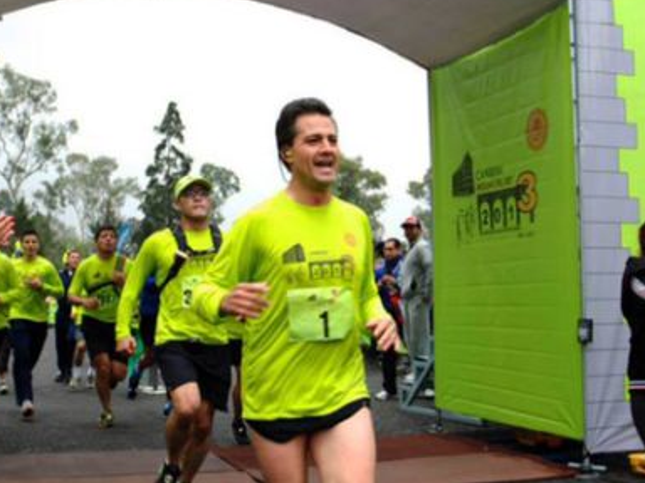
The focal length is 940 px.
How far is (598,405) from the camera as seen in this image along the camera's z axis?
7.75m

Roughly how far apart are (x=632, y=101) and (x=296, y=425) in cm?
557

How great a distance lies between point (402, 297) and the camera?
41.8 feet

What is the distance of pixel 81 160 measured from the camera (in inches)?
2990

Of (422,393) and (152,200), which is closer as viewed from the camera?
(422,393)

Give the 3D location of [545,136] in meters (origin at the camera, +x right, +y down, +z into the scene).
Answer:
(1.89, -0.89, 8.33)

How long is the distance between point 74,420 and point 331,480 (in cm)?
767

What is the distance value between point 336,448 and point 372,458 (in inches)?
5.6

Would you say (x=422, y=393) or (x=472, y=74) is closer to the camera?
(x=472, y=74)

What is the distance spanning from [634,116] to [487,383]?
108 inches

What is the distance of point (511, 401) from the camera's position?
28.5 ft

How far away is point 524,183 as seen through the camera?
339 inches

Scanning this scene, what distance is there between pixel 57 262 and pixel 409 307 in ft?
213

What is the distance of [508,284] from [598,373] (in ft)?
4.31

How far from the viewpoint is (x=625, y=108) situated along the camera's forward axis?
8.10 m

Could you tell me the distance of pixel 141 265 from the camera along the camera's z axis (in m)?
6.96

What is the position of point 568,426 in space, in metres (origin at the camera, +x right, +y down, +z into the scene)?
(2.01, 1.53, 7.86)

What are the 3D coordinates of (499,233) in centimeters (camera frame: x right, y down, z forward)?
(163, -6, 894)

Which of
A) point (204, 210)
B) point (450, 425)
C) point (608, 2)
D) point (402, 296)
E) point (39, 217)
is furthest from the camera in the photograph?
point (39, 217)

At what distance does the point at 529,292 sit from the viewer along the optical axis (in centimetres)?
850

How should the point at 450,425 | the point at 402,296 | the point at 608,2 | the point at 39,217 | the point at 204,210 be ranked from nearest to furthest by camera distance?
the point at 204,210 < the point at 608,2 < the point at 450,425 < the point at 402,296 < the point at 39,217

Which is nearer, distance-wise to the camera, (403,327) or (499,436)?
(499,436)

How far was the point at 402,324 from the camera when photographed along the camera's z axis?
13.9 m
